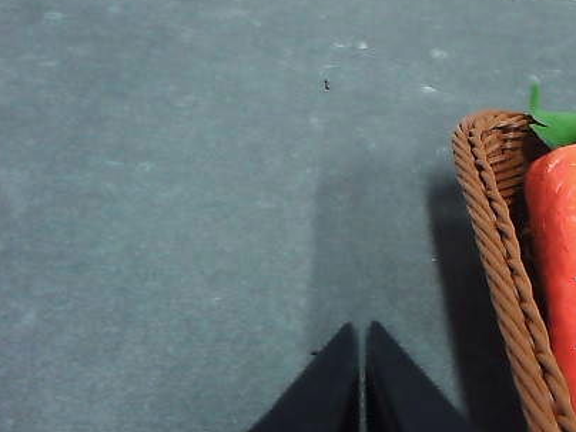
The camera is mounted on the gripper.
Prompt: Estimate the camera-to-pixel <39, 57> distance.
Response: 46.8 cm

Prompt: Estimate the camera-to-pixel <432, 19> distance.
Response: 61.2 cm

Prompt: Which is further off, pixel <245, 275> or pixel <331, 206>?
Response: pixel <331, 206>

